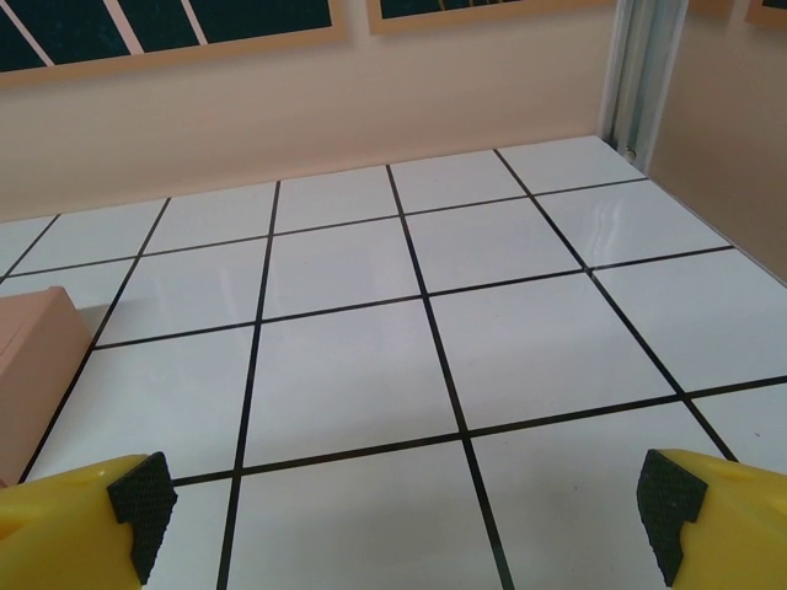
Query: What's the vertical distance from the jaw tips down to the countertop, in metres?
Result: 0.096
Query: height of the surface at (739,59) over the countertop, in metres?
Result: 0.073
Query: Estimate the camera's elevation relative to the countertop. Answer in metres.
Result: 0.181
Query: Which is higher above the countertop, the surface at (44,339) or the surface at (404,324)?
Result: surface at (44,339)
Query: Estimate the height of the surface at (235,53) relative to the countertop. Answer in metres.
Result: 0.101
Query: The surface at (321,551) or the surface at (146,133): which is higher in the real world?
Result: surface at (146,133)
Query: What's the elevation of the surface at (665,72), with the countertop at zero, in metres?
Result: 0.049
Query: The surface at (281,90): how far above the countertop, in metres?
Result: 0.067
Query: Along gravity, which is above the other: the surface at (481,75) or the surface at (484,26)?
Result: surface at (484,26)
